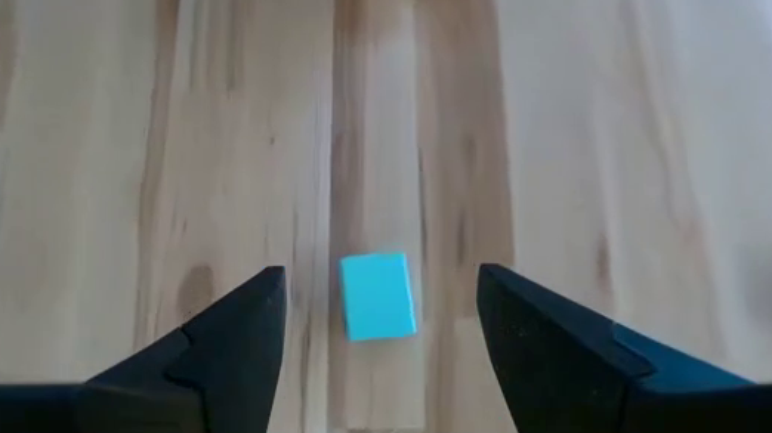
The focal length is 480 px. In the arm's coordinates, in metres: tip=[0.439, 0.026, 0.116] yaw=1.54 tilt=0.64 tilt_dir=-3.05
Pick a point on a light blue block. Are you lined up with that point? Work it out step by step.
Light blue block: pixel (377, 283)
Spot straight below the gripper: (389, 308)
Offset right in the image ≈ -0.004 m
Offset up in the image ≈ 0.011 m
Image right, in the arm's axes = (cos(yaw), sin(yaw)) = (cos(1.54), sin(1.54)) = (0.031, 1.000)
Image up, in the arm's axes = (-sin(yaw), cos(yaw)) = (-1.000, 0.031)
Move = offset right × image right + offset up × image up = -0.004 × (0.031, 1.000) + 0.011 × (-1.000, 0.031) = (-0.011, -0.004) m
Goal = tip + move = (0.439, 0.026) + (-0.011, -0.004) = (0.428, 0.022) m
Length of the move = √((-0.011)² + (-0.004)²) = 0.012 m
Lined up (within 0.02 m)? 0.012 < 0.02, so yes
